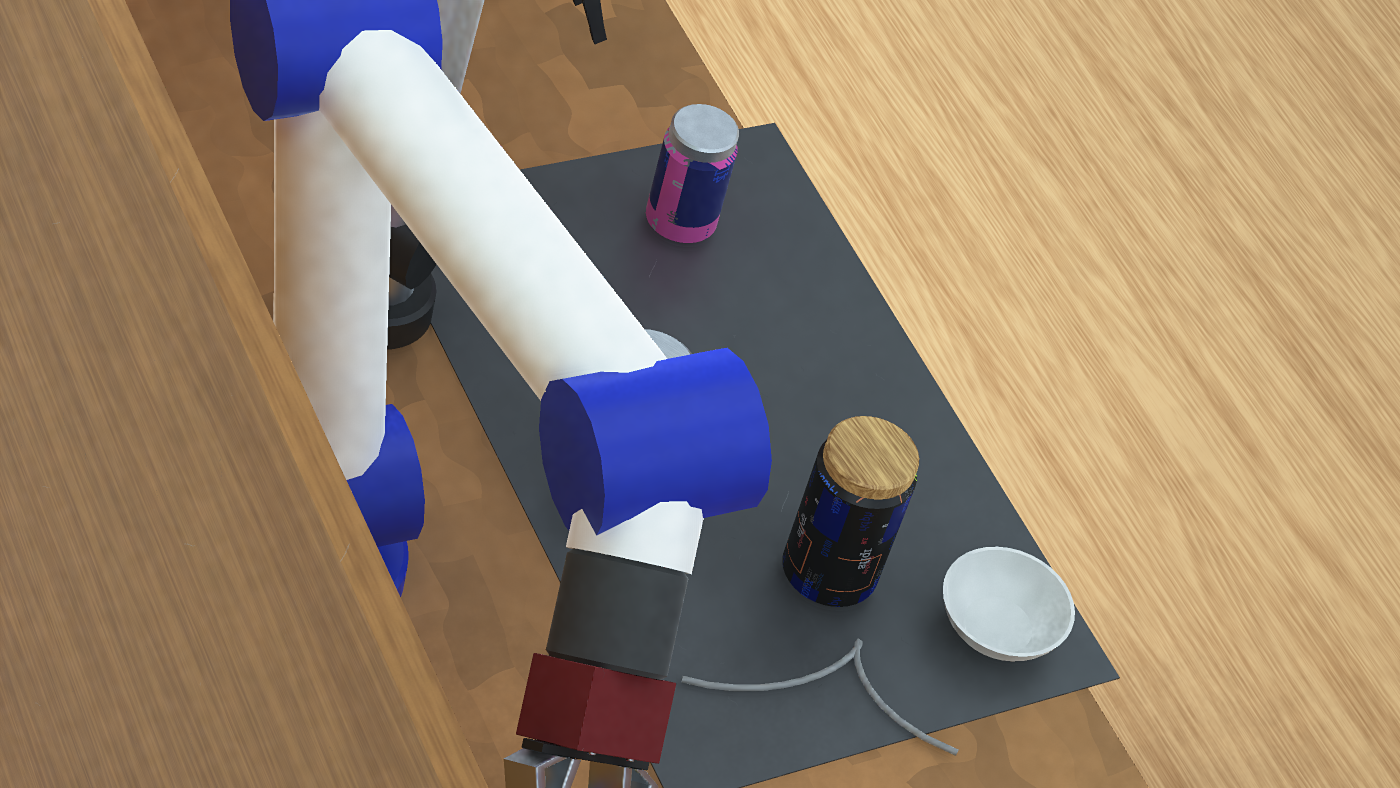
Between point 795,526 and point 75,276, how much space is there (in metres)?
0.60

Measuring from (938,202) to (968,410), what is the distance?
0.36 metres

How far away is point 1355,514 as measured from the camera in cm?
358.1

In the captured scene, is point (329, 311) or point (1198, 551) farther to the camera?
point (1198, 551)

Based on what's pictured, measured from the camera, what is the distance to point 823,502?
2079 millimetres

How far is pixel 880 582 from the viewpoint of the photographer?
218.0 cm

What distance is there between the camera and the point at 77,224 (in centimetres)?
173.9

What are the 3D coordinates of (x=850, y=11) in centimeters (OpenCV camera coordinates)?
(20.9, -53.2, 402.5)

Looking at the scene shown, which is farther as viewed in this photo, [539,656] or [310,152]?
[310,152]

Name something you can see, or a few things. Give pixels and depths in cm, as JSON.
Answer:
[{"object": "jar", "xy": [851, 511], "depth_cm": 206.7}]

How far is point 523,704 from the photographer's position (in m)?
1.68

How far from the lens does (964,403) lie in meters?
3.58

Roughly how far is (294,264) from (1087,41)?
2393mm

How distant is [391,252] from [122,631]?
423 mm

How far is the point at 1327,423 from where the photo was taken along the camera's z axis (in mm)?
3676

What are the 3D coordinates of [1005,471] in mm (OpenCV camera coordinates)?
(371, 94, 3516)

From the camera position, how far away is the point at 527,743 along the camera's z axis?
5.428 ft

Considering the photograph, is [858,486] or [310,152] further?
[858,486]
